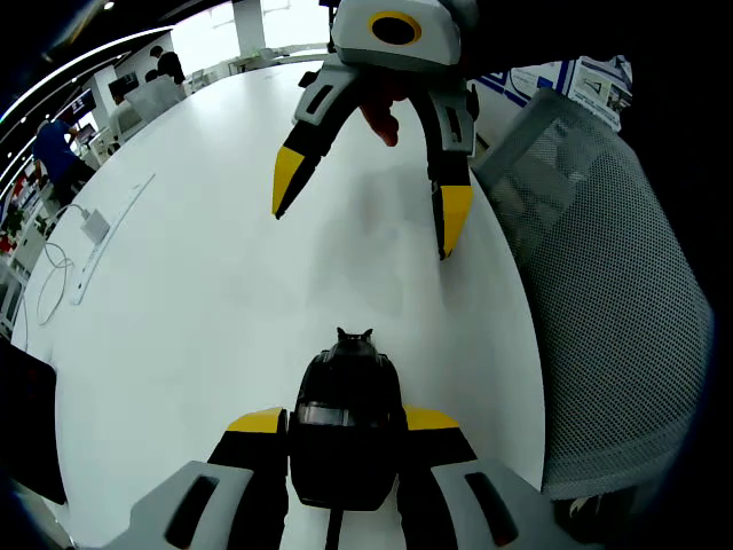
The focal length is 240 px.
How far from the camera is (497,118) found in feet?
4.708

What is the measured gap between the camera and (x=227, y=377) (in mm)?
161

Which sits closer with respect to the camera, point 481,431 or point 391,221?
point 481,431

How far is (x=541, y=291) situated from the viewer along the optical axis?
8.42 inches

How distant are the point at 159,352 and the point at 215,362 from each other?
2.64 inches

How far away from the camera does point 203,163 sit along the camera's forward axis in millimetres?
322

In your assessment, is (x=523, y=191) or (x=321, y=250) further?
(x=523, y=191)

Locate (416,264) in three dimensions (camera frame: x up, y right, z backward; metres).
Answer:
(0.024, 0.058, -0.215)

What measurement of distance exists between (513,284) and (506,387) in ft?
0.342

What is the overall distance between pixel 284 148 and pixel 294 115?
26 millimetres

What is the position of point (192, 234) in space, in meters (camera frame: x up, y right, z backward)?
(0.065, -0.185, -0.235)

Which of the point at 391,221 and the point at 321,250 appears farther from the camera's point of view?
the point at 391,221

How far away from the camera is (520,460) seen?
12.5 cm

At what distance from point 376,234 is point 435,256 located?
0.200 ft

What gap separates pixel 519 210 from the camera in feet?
0.845

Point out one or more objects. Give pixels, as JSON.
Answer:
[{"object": "small hook", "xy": [353, 335]}]

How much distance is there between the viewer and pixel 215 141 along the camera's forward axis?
36.6 cm

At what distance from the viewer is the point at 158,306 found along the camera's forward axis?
0.619ft
